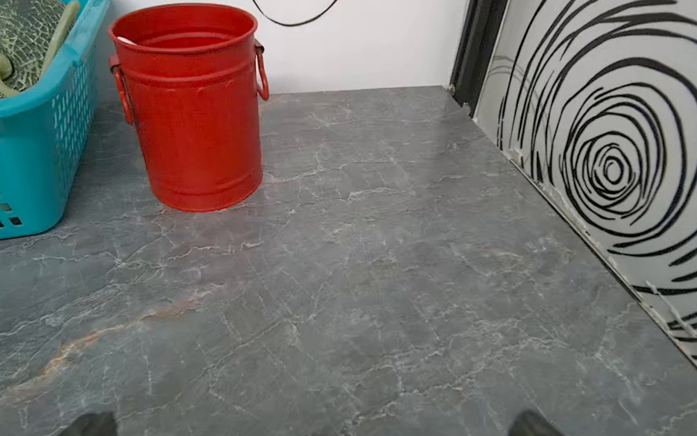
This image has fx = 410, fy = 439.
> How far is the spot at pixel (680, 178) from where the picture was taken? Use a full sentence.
From the lens, the spot at pixel (680, 178) is about 31 cm away.
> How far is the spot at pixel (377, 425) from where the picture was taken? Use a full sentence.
From the lens, the spot at pixel (377, 425) is about 20 cm away.
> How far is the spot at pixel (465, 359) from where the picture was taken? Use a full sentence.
From the lens, the spot at pixel (465, 359) is about 24 cm away.
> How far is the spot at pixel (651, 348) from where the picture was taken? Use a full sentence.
From the lens, the spot at pixel (651, 348) is about 25 cm away.
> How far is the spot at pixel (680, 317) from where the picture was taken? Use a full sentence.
From the lens, the spot at pixel (680, 317) is about 32 cm away.
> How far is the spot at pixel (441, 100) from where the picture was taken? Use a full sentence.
From the lens, the spot at pixel (441, 100) is about 47 cm away.
